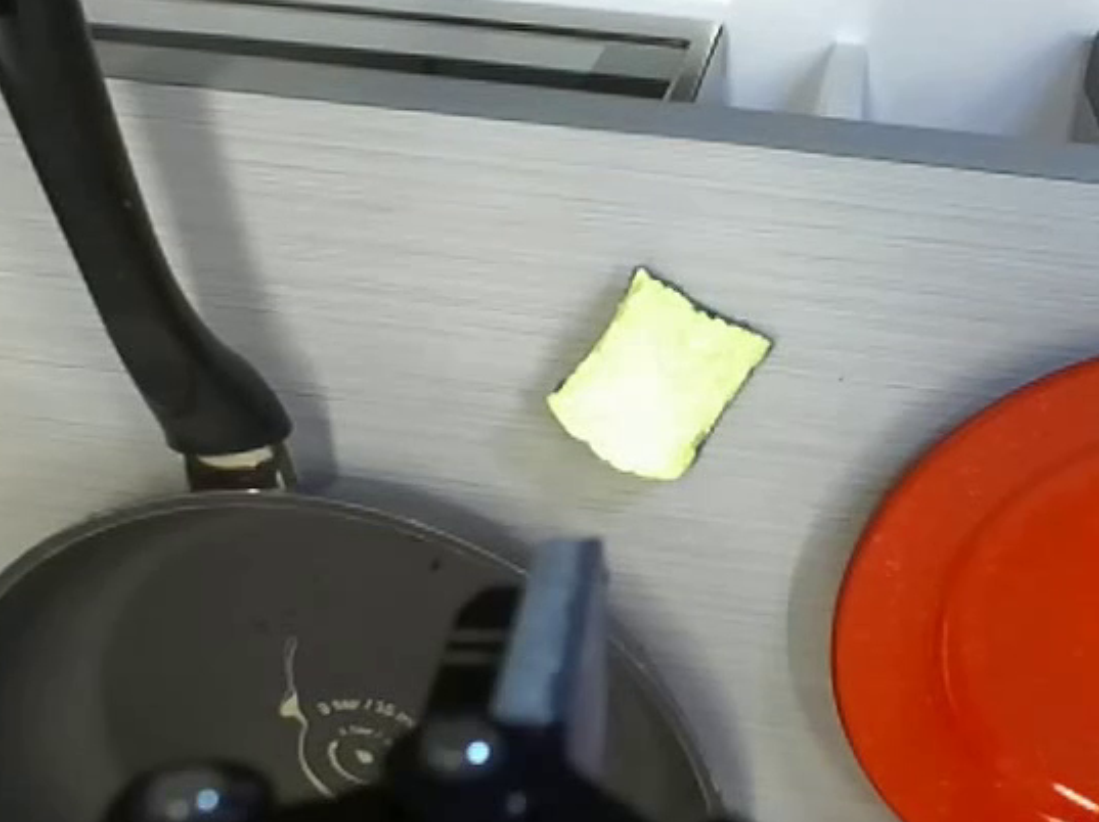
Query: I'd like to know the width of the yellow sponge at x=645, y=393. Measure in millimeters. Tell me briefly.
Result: The yellow sponge at x=645, y=393: about 49 millimeters.
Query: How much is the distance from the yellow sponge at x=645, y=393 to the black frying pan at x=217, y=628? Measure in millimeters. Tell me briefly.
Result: Looks like 218 millimeters.
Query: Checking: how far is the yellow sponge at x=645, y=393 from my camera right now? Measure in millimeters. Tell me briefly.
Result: Around 516 millimeters.
